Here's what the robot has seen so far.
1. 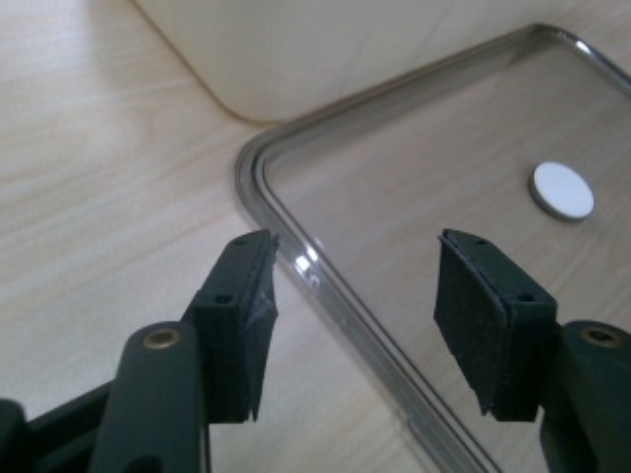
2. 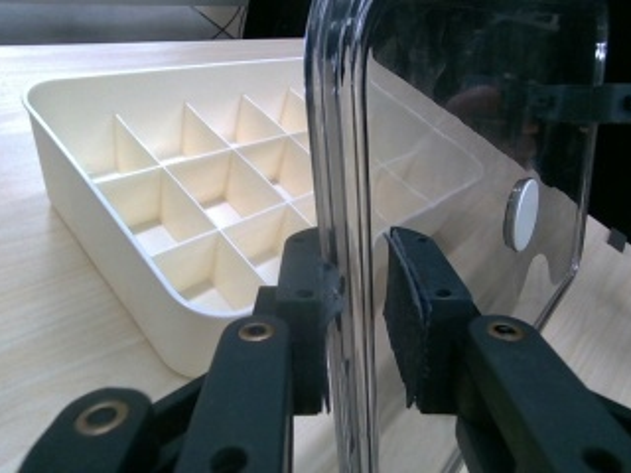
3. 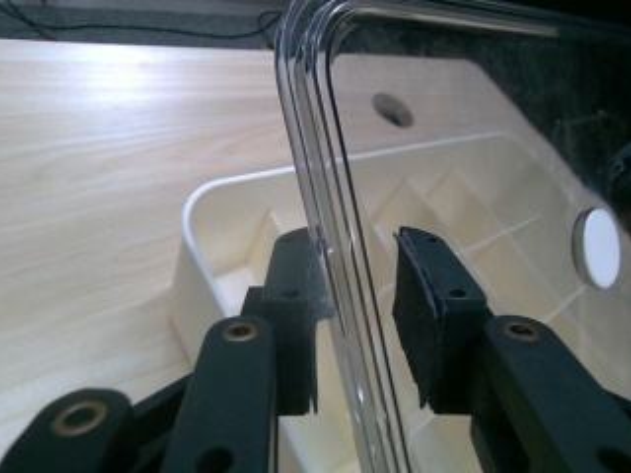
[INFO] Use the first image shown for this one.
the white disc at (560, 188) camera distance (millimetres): 230
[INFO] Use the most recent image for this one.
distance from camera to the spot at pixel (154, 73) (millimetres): 319
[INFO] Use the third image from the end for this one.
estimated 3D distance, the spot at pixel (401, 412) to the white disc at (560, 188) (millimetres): 155
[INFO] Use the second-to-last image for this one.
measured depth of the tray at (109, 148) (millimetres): 313
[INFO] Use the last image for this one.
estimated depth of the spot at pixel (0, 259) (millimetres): 204
